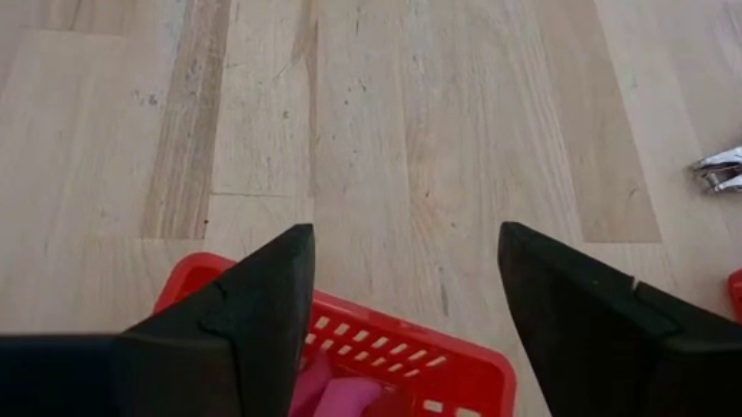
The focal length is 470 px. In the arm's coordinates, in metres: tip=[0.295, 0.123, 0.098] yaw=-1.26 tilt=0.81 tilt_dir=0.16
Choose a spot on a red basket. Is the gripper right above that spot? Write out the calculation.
Red basket: at (330, 330)
Going straight down, the gripper lands at: (347, 303)
Offset right in the picture ~ -0.011 m
Offset up in the picture ~ -0.014 m
Picture right, in the arm's axes = (cos(yaw), sin(yaw)) = (cos(-1.26), sin(-1.26)) = (0.306, -0.952)
Picture up, in the arm's axes = (-sin(yaw), cos(yaw)) = (0.952, 0.306)
Move = offset right * picture right + offset up * picture up = -0.011 * (0.306, -0.952) + (-0.014) * (0.952, 0.306) = (-0.017, 0.006) m
Goal = tip + move = (0.295, 0.123) + (-0.017, 0.006) = (0.278, 0.129) m
Length of the move = sqrt((-0.017)**2 + 0.006**2) = 0.018 m
Lined up (within 0.02 m)? 0.018 < 0.02, so yes
